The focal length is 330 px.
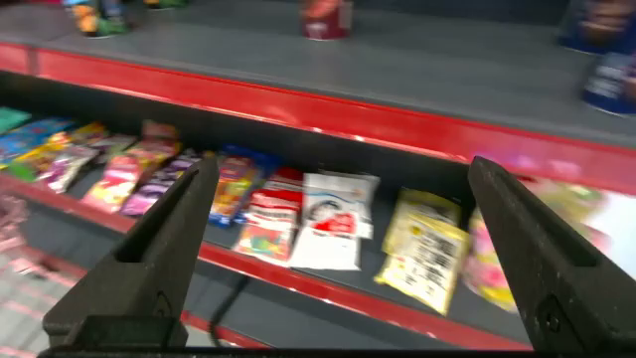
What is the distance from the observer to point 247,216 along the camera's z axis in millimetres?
730

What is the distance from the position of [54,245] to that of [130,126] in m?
0.594

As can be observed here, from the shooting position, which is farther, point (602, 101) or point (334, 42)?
point (334, 42)

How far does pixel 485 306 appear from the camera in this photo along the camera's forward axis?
1.970 feet

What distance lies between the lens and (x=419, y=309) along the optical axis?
598 millimetres

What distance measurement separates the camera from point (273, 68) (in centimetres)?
39.1

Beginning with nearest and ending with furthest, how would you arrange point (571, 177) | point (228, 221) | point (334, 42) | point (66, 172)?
1. point (571, 177)
2. point (334, 42)
3. point (228, 221)
4. point (66, 172)

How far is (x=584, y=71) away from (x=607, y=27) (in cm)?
5.9

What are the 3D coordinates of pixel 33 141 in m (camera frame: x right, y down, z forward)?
(-0.845, -0.119, 0.959)

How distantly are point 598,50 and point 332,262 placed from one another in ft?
1.721

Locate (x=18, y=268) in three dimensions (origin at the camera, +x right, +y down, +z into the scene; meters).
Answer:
(-1.107, 0.320, 1.199)

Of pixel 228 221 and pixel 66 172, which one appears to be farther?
pixel 66 172

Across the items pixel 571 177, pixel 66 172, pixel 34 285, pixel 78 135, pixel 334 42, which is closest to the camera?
pixel 571 177

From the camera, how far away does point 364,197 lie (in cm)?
73.2

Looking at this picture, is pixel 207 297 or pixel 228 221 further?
pixel 207 297

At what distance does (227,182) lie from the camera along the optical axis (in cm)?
79.6

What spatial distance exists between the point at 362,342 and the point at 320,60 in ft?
2.717

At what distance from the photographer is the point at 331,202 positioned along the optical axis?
0.723 m

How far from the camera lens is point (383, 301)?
24.28 inches

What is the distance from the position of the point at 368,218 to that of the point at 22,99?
129.8 cm

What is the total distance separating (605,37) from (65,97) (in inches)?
53.01

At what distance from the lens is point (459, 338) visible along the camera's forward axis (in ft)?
1.933

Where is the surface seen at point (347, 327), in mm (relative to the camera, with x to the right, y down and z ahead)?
(90, 439, 972)
